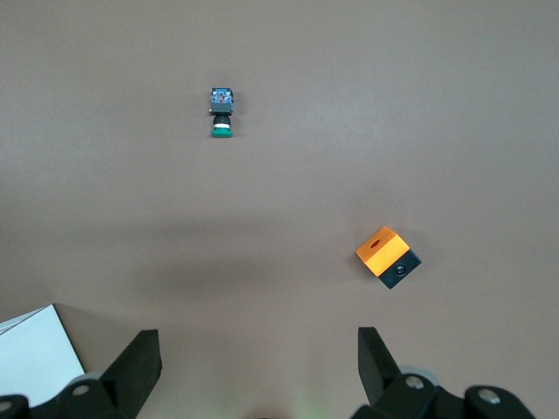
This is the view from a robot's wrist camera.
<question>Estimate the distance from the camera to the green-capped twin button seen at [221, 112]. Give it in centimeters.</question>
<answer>57.1 cm</answer>
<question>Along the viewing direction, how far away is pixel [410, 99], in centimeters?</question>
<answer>58.8 cm</answer>
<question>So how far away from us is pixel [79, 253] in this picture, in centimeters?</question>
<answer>63.4 cm</answer>
